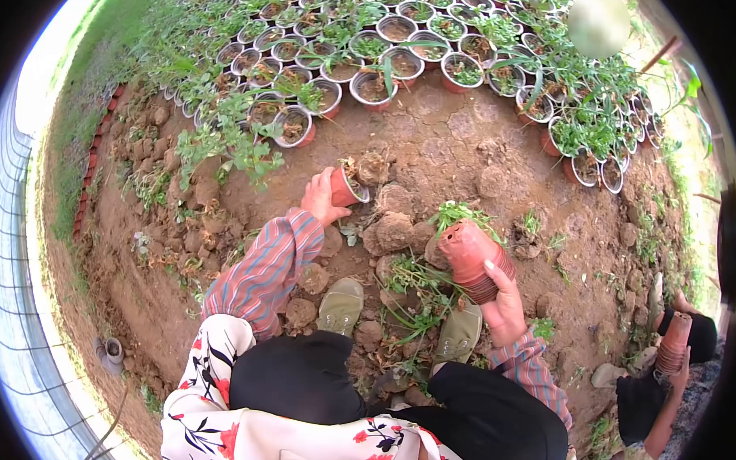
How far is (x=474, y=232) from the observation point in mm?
361

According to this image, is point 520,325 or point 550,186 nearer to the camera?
point 520,325

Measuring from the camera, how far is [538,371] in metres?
0.262

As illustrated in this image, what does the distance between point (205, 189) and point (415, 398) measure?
0.748 m

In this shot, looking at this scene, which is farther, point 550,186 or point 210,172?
point 210,172

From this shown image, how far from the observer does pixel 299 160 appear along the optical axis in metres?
0.570

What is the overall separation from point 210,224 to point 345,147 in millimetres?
397

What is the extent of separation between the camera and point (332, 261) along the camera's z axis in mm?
569

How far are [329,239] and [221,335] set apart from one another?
0.340 metres

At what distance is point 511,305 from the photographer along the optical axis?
1.016 feet

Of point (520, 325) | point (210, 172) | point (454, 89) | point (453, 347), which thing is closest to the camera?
point (520, 325)

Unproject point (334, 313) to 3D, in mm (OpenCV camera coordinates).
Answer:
(-74, 184, 522)

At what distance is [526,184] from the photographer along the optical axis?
1.672 ft

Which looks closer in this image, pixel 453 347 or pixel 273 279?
pixel 273 279

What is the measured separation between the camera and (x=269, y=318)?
1.008 ft

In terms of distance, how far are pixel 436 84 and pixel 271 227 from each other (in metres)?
0.495

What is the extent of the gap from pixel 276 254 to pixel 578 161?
2.388ft

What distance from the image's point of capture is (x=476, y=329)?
1.565 feet

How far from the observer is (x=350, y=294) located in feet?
1.768

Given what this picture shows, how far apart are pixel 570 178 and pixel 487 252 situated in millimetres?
400

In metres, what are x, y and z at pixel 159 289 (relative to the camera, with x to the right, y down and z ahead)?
(-0.803, 0.214, 0.683)

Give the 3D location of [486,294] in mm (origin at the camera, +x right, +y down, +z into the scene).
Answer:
(190, 100, 353)

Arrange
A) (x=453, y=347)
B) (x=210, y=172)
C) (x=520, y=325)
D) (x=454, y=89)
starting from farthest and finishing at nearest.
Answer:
(x=210, y=172)
(x=454, y=89)
(x=453, y=347)
(x=520, y=325)
